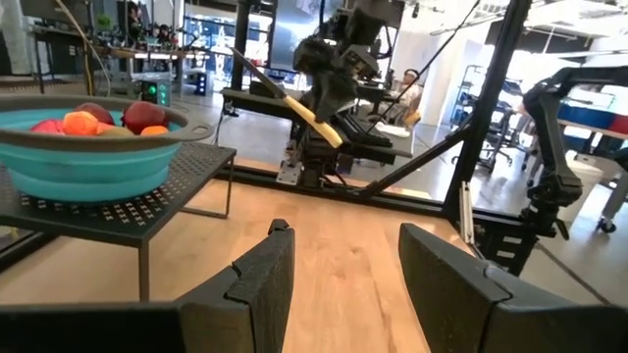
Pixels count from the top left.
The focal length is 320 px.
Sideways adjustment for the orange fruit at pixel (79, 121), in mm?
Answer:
Left by 234 millimeters
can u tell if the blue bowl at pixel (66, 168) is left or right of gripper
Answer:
Left
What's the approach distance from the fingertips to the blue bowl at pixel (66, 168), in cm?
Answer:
16.1 centimeters
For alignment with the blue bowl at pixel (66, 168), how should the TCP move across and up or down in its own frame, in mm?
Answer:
Left by 227 millimeters / down by 28 millimeters
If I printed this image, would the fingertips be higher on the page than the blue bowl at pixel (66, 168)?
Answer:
No
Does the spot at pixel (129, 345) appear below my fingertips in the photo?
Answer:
Yes
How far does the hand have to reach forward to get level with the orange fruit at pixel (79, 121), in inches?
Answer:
7.9 inches
